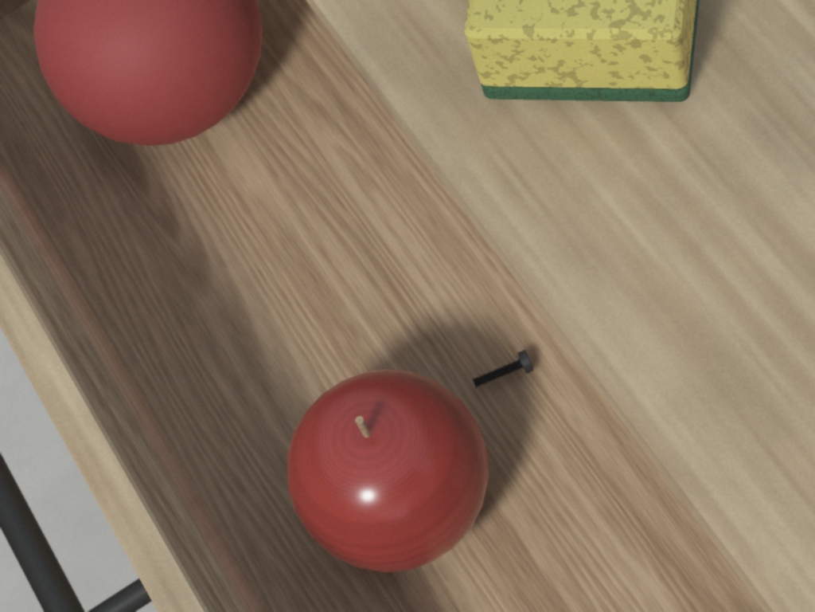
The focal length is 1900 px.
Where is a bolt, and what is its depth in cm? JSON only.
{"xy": [506, 370], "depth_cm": 62.6}
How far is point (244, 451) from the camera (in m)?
0.64
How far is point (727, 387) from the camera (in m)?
0.50
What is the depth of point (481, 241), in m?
0.66
